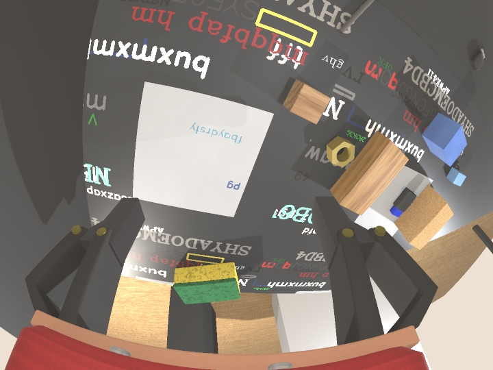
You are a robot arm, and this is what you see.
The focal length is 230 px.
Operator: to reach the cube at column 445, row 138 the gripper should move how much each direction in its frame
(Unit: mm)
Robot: Estimate: 241 millimeters to the right, 14 millimeters up and 102 millimeters forward.
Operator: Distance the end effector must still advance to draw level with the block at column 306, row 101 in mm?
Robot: About 90 millimeters, forward only.
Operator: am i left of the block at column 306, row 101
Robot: yes
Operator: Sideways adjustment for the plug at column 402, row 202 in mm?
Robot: 229 millimeters to the right, approximately.
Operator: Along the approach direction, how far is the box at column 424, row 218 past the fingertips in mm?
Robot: Something like 110 millimeters.
